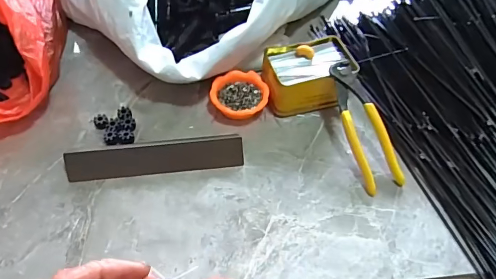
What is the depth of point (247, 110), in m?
0.522
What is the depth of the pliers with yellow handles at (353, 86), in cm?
47.9
